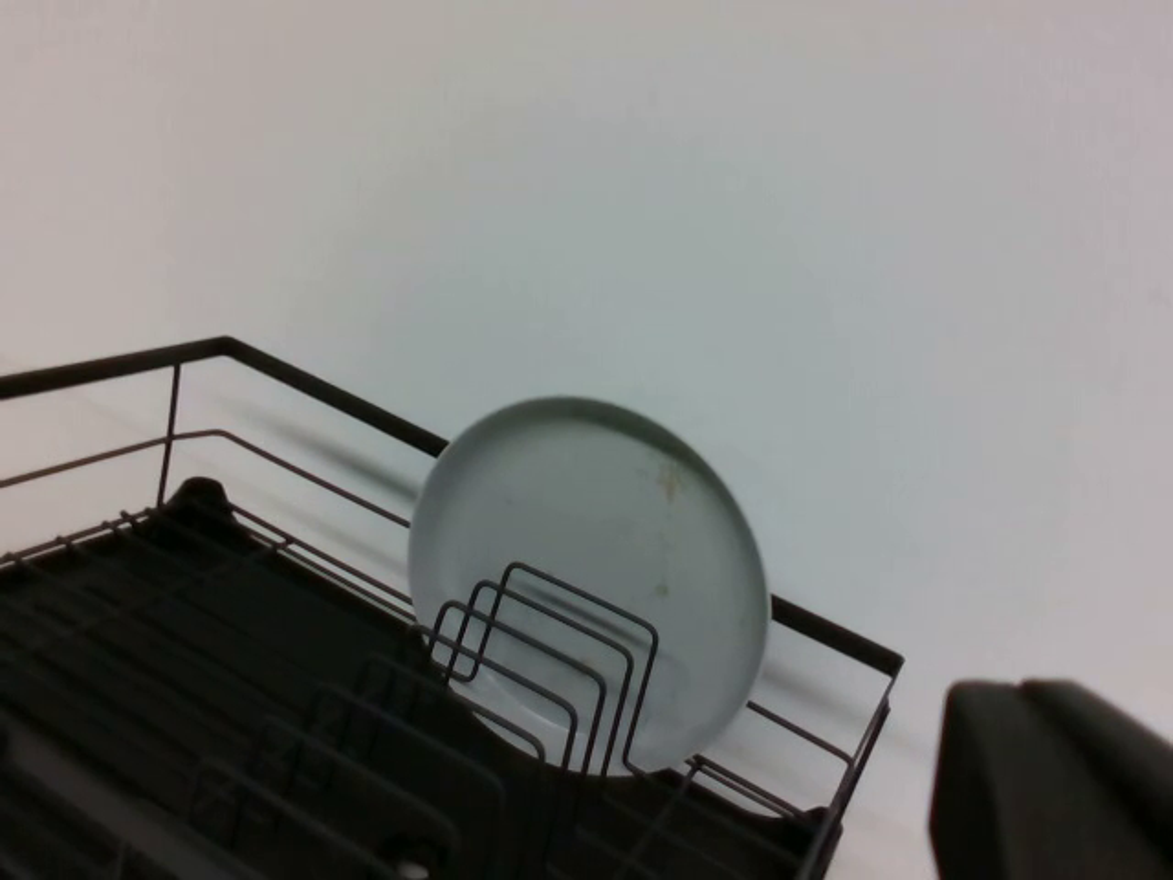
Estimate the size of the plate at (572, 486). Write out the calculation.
Real size ≈ 19.3 cm
Edges: (482, 421), (697, 752)
Size in pixels = √((697 − 482)² + (752 − 421)²) = 395 px
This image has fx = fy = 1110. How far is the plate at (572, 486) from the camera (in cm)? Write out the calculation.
Distance from the camera = focal length × real size ÷ size in pixels = 1110 × 19.3 ÷ 395 = 54.2 cm
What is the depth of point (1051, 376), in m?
0.526
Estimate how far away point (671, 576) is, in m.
0.539
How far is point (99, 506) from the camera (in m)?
0.624
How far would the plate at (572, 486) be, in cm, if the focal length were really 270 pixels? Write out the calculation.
Distance from the camera = focal length × real size ÷ size in pixels = 270 × 19.3 ÷ 395 = 13.2 cm
